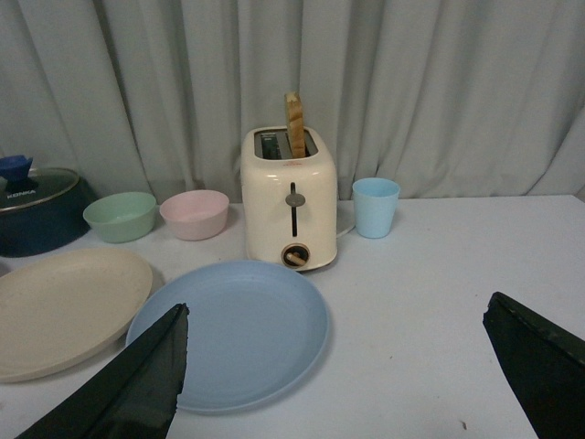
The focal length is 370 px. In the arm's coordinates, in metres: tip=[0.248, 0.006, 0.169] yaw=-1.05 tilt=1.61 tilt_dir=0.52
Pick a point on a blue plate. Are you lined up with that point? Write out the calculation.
Blue plate: pixel (259, 319)
Spot straight below the gripper: below the image
Error right in the image: about -0.057 m
Error up in the image: about 0.268 m
Image right, in the arm's axes = (cos(yaw), sin(yaw)) = (cos(-1.05), sin(-1.05)) = (0.498, -0.867)
Image up, in the arm's axes = (-sin(yaw), cos(yaw)) = (0.867, 0.498)
Move = error right * image right + error up * image up = -0.057 * (0.498, -0.867) + 0.268 * (0.867, 0.498) = (0.204, 0.183) m
Target = tip + move = (0.248, 0.006) + (0.204, 0.183) = (0.452, 0.189) m
Length of the move = sqrt(0.204^2 + 0.183^2) = 0.274 m
Lined up (within 0.02 m)? 0.274 >= 0.02, so no
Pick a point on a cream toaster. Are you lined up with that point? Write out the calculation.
Cream toaster: pixel (289, 194)
Spot straight below the gripper: below the image
Error right in the image: about -0.016 m
Error up in the image: about 0.346 m
Image right, in the arm's axes = (cos(yaw), sin(yaw)) = (cos(-1.05), sin(-1.05)) = (0.498, -0.867)
Image up, in the arm's axes = (-sin(yaw), cos(yaw)) = (0.867, 0.498)
Move = error right * image right + error up * image up = -0.016 * (0.498, -0.867) + 0.346 * (0.867, 0.498) = (0.292, 0.186) m
Target = tip + move = (0.248, 0.006) + (0.292, 0.186) = (0.540, 0.192) m
Length of the move = sqrt(0.292^2 + 0.186^2) = 0.346 m
Lined up (within 0.02 m)? 0.346 >= 0.02, so no
